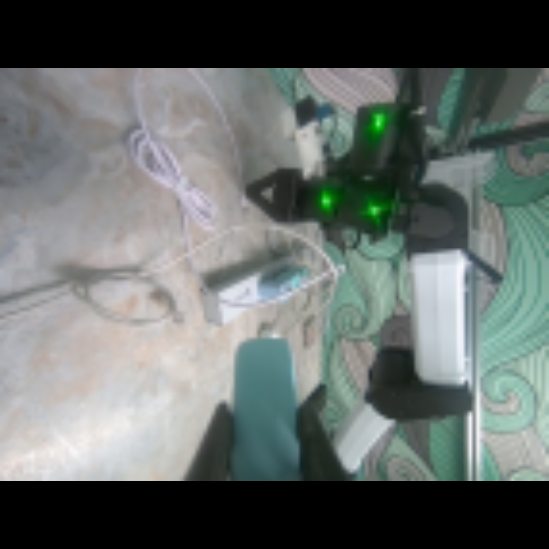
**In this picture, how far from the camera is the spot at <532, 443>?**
61.3 centimeters

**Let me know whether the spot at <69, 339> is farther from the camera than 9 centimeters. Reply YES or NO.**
YES

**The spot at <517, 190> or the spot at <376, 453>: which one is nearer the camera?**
The spot at <517, 190>

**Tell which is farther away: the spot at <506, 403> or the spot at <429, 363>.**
The spot at <506, 403>

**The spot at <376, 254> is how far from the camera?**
81.2 centimeters

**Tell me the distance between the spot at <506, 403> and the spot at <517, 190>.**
53.5 centimeters

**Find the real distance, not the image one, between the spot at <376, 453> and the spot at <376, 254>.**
61.7 centimeters

